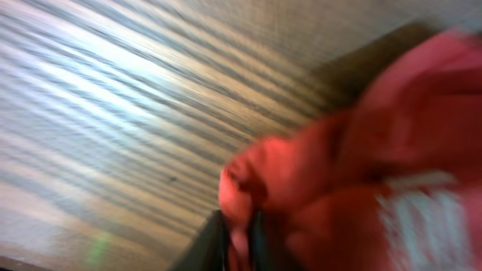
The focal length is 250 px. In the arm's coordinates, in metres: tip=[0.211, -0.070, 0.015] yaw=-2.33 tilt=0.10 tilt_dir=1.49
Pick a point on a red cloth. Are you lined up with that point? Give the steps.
Red cloth: pixel (417, 138)
Spot straight below the gripper: (243, 179)
Gap right in the picture ~ 0.067 m
Gap up in the picture ~ 0.030 m
Picture right, in the arm's axes = (cos(yaw), sin(yaw)) = (cos(-2.33), sin(-2.33)) = (-0.688, -0.725)
Picture up, in the arm's axes = (-sin(yaw), cos(yaw)) = (0.725, -0.688)
Move = gap right * picture right + gap up * picture up = 0.067 * (-0.688, -0.725) + 0.030 * (0.725, -0.688) = (-0.024, -0.069) m
New position = tip + move = (0.211, -0.070) + (-0.024, -0.069) = (0.187, -0.139) m
Length of the move = sqrt((-0.024)**2 + (-0.069)**2) = 0.073 m
Lined up (within 0.02 m)? 0.073 >= 0.02, so no
